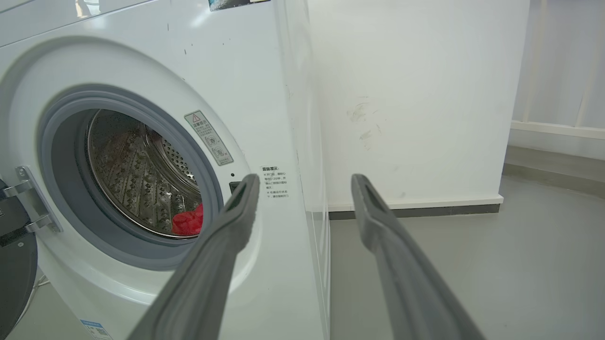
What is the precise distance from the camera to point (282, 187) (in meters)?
0.319

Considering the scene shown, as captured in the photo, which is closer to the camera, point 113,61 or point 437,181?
point 113,61

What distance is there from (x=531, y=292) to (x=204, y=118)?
0.923 metres

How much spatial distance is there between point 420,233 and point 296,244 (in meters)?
0.728

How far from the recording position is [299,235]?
0.349 metres

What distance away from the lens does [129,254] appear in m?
0.450

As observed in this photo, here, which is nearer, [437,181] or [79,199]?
[79,199]

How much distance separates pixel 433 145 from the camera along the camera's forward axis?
34.13 inches

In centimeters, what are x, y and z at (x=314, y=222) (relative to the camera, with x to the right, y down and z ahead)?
(2.3, 9.5, 40.5)

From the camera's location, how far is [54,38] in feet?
0.916

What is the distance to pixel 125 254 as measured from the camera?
45.0 centimetres

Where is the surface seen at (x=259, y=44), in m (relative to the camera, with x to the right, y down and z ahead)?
(-0.045, -0.134, 0.253)

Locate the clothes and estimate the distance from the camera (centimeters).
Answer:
[188,222], 61.3 centimeters

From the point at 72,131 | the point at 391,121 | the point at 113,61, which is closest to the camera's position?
the point at 113,61

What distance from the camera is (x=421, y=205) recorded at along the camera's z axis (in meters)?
0.952

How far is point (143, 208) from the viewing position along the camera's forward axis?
67.4 centimetres

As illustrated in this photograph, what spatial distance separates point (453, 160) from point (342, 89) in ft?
1.646

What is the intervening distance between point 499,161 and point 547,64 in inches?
27.21
